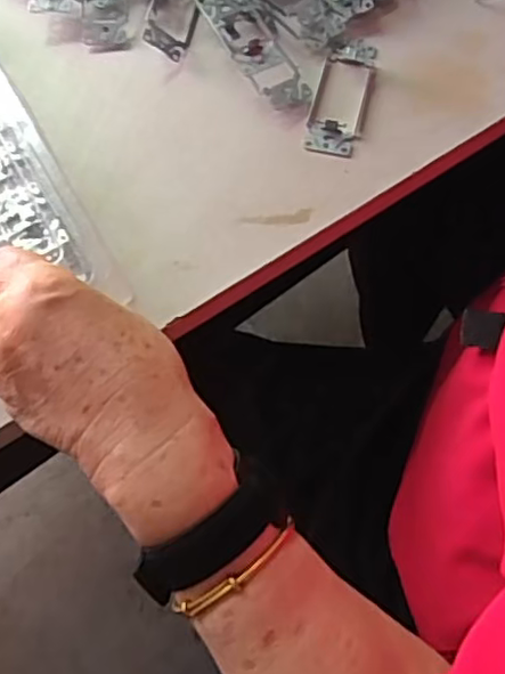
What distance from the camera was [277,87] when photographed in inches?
18.66

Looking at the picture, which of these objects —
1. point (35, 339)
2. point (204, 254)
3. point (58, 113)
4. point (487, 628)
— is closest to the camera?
point (487, 628)

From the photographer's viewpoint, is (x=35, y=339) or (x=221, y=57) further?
(x=221, y=57)

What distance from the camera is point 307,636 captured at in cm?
30.5

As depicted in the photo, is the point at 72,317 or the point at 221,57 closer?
the point at 72,317

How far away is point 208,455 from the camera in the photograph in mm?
307

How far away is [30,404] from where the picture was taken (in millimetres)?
316

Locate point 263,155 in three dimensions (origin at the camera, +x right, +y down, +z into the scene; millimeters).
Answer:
(8, -129, 471)

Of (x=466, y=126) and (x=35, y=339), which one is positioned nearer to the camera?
(x=35, y=339)

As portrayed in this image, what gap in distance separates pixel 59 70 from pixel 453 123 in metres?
0.299

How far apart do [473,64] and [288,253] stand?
21.1 centimetres

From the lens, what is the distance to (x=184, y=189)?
1.532 ft

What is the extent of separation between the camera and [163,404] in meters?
0.307

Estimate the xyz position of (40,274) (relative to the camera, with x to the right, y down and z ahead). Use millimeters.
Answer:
(-98, -30, 316)

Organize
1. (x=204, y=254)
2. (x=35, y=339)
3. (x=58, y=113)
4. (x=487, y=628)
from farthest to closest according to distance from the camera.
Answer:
(x=58, y=113), (x=204, y=254), (x=35, y=339), (x=487, y=628)

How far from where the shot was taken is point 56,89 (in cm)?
50.1

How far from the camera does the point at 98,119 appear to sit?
0.487 m

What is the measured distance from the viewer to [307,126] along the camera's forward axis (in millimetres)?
472

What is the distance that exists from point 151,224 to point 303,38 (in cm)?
18.8

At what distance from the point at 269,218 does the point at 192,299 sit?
0.076m

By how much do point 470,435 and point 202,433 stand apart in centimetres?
19.9

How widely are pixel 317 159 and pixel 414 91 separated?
0.095m

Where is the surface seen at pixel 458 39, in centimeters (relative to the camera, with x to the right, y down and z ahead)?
(15.7, -22.8, 49.8)
